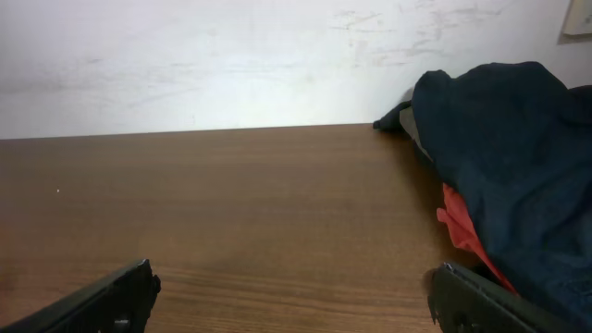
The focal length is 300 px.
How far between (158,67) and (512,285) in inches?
26.08

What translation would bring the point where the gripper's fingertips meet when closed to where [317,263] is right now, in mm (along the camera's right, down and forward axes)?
(26, 69, 223)

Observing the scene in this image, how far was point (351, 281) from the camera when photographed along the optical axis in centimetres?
29.4

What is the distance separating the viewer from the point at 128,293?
0.080 metres

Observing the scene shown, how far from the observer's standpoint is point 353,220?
1.209 ft

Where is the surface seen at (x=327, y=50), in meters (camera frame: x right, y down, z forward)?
(0.064, -0.212, 0.553)

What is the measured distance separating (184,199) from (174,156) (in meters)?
0.162

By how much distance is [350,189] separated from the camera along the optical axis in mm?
425

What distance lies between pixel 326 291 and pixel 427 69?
447 millimetres

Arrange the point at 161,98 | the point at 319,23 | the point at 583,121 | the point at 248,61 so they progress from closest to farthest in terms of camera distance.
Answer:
the point at 583,121, the point at 319,23, the point at 248,61, the point at 161,98

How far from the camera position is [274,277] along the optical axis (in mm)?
307

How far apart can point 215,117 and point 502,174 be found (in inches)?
21.08

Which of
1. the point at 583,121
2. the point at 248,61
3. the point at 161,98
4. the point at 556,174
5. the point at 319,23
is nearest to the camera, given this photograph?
the point at 556,174

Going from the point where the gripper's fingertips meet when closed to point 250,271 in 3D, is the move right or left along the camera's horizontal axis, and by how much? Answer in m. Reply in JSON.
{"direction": "left", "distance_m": 0.046}

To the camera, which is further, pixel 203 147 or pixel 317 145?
pixel 203 147

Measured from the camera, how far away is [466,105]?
39.9cm

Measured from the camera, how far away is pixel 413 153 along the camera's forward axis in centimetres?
49.1

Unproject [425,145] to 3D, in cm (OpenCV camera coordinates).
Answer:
(17.6, -2.6, 39.7)

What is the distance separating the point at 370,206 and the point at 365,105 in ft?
0.900

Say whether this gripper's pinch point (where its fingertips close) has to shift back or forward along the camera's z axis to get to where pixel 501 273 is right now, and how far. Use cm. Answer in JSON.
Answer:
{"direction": "forward", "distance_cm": 14.4}

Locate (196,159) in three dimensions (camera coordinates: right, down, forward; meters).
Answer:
(-0.180, -0.011, 0.560)

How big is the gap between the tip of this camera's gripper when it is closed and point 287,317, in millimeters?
201

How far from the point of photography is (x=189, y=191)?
0.470 metres

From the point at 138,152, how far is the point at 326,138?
38.7cm

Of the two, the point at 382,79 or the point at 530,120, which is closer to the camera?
the point at 530,120

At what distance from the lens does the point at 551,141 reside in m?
0.332

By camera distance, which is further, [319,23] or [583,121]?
[319,23]
